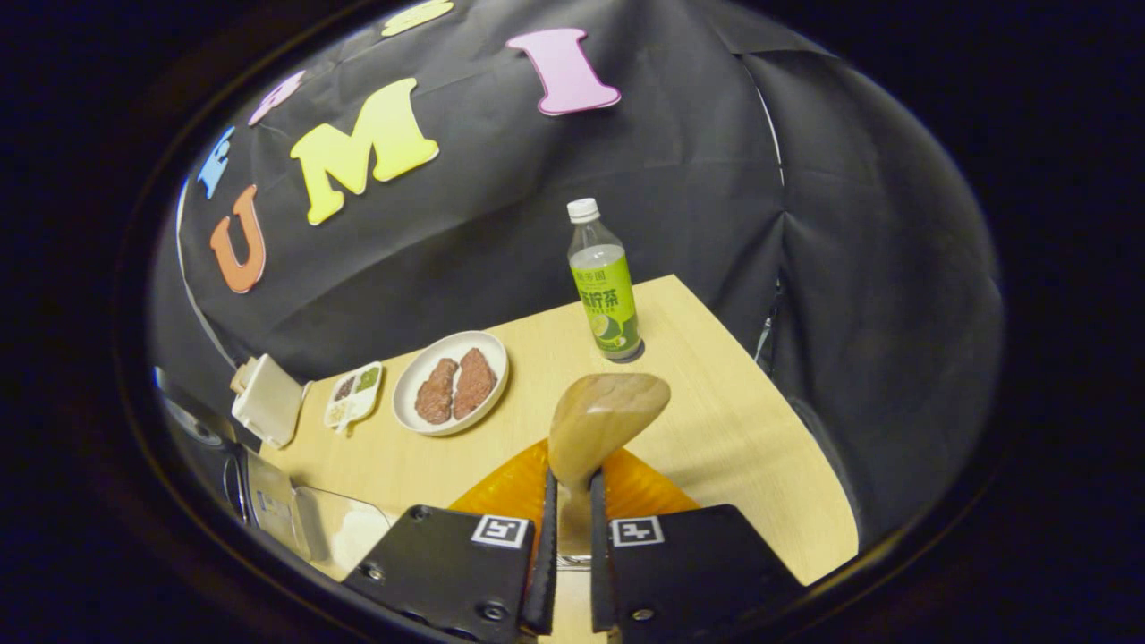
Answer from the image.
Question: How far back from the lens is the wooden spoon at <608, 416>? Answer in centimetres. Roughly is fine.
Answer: 8 cm

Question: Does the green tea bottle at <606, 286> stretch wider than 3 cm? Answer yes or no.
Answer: yes

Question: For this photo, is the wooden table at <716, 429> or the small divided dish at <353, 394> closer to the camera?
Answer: the wooden table

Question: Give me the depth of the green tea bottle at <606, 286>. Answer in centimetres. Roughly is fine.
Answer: 29 cm

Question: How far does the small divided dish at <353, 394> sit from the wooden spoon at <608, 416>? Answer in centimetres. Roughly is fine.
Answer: 56 cm

